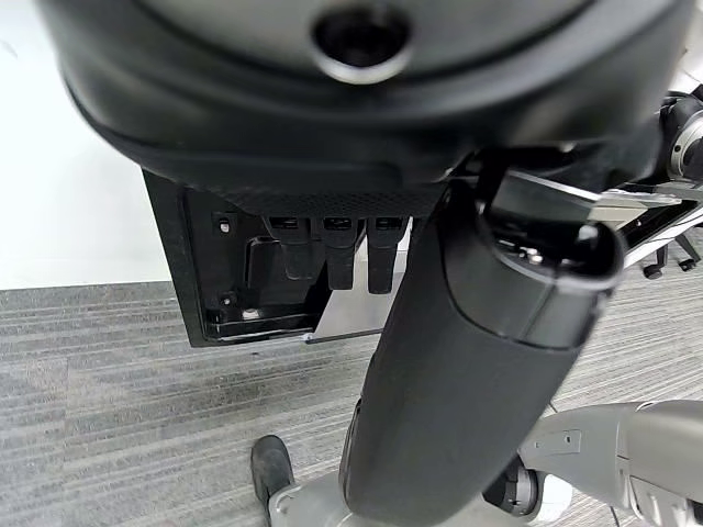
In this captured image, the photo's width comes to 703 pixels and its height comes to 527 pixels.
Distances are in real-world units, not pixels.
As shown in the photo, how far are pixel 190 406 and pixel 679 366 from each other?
140.0cm

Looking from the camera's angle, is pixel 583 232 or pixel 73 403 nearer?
pixel 583 232

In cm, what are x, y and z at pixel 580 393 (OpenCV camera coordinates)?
(57.1, 31.2, 89.8)

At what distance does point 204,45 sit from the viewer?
4.1cm

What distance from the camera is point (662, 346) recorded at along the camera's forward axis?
1.09 metres

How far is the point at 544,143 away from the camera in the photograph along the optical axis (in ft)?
0.17

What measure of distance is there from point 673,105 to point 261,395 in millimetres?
700

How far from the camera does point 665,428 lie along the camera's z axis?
257 mm

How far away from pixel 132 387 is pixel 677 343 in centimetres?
154.6

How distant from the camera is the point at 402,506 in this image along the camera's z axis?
0.10 meters

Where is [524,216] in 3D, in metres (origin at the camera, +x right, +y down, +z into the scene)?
(0.027, -0.010, 0.057)

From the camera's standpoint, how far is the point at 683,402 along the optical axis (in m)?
0.27

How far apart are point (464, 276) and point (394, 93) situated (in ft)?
0.10

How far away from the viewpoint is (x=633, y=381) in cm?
97.4

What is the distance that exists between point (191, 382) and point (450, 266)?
0.69 meters

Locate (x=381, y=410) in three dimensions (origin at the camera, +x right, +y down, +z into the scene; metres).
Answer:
(0.003, 0.032, 0.081)

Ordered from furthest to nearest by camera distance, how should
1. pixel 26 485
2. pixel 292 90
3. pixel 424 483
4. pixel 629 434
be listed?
pixel 26 485 > pixel 629 434 > pixel 424 483 > pixel 292 90

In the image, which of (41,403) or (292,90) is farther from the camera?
(41,403)

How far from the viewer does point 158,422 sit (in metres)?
0.58

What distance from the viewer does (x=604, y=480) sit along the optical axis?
30.0 cm

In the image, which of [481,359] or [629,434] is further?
[629,434]

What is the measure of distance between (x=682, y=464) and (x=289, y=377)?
0.59 meters

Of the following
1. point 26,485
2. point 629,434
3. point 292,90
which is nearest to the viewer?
point 292,90
